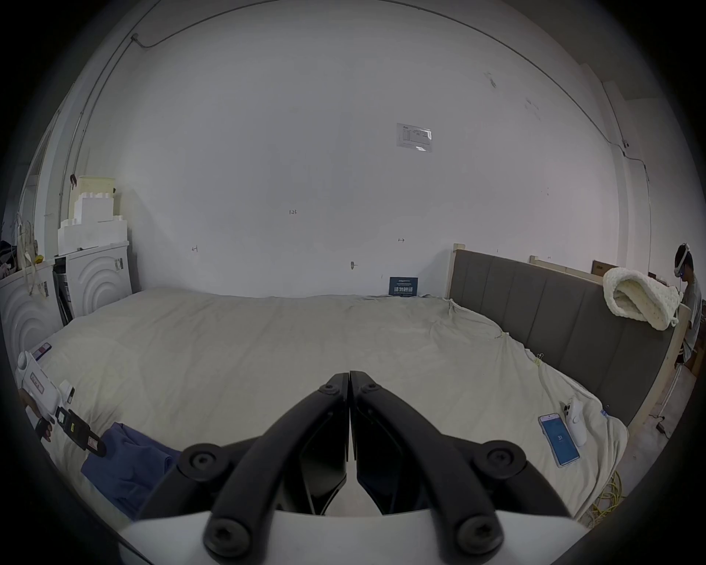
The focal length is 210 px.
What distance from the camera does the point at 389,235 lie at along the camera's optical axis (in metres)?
1.150

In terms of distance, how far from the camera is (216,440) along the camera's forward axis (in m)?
0.260

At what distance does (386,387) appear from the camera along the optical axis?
1.513 feet

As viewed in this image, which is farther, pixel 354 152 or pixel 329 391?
pixel 354 152

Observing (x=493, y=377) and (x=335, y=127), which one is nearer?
(x=493, y=377)

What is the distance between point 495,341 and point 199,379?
92.5cm

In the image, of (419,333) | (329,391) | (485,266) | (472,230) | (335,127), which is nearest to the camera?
(329,391)

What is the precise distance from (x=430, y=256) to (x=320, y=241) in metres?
0.653

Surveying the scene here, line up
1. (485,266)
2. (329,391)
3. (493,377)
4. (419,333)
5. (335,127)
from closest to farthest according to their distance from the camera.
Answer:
1. (329,391)
2. (493,377)
3. (419,333)
4. (485,266)
5. (335,127)

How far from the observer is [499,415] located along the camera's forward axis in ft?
1.079

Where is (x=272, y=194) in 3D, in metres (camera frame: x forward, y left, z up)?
(1.033, 0.445, 0.488)

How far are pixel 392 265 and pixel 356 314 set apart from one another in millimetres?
434

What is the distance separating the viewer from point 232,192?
1001 mm

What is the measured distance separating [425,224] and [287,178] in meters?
0.830

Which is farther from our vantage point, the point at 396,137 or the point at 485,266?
the point at 396,137

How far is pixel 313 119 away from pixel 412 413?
4.398 ft

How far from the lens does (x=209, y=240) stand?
1047mm

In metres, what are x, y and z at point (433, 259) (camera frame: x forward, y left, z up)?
(1.208, -0.485, 0.143)

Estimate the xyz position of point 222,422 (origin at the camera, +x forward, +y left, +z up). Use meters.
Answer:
(0.302, 0.262, -0.279)

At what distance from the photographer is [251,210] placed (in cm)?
104.0

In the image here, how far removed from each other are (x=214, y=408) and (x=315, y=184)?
107.7 centimetres

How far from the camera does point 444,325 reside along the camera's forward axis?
0.775 meters

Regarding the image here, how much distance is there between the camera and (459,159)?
106.6 cm
